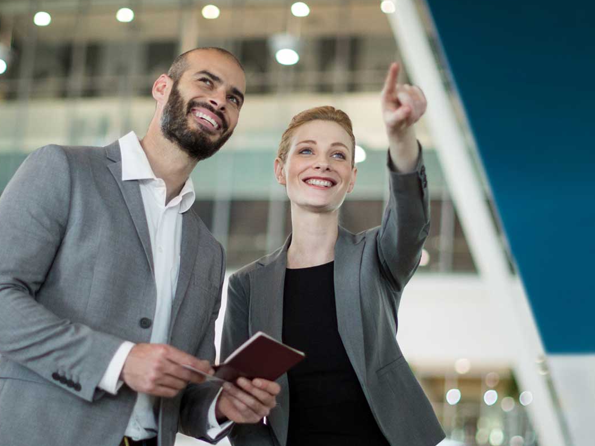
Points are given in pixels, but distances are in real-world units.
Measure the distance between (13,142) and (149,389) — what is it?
2133 cm

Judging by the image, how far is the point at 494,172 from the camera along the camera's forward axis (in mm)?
10904

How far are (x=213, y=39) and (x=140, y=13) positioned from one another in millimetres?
1917

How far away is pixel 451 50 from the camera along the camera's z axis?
10.4 m

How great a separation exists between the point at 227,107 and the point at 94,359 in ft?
3.32

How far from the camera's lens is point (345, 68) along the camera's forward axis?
71.4 feet

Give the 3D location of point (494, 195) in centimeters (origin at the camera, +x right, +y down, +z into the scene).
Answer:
(241, -33, 1110)

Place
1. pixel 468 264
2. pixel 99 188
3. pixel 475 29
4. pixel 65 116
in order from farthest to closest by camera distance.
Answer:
1. pixel 65 116
2. pixel 468 264
3. pixel 475 29
4. pixel 99 188

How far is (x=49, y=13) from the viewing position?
23.4m

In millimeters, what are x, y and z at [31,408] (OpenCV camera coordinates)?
(-774, 542, 2697)

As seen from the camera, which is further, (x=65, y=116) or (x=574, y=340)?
(x=65, y=116)

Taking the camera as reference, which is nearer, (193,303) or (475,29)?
(193,303)

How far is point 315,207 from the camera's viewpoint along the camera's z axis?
323 centimetres

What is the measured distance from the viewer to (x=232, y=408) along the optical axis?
2892 millimetres

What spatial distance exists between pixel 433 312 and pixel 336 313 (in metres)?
15.6

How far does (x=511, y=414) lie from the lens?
58.4 ft

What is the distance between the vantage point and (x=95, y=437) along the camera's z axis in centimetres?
272

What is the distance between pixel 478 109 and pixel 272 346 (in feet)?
27.8

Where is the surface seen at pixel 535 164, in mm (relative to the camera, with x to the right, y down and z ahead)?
(2862, -709, 10888)

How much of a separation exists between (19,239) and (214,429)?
0.88 meters

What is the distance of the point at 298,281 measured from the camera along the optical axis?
3.27 m

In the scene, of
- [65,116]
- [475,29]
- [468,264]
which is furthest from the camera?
[65,116]

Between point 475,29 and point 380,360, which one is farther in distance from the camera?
point 475,29
